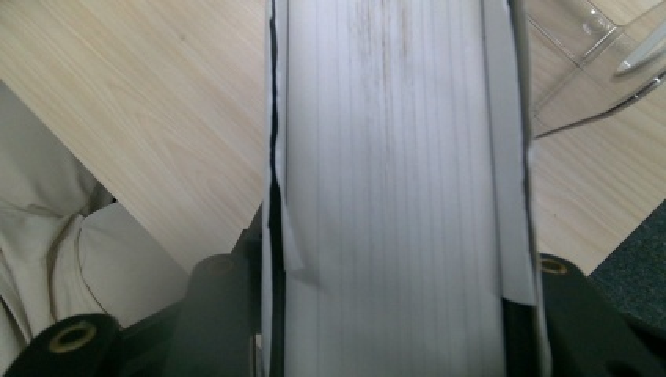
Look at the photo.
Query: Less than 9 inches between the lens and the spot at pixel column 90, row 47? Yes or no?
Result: no
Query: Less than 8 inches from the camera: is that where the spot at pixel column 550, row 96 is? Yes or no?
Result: no
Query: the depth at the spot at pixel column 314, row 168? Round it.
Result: ~3 inches
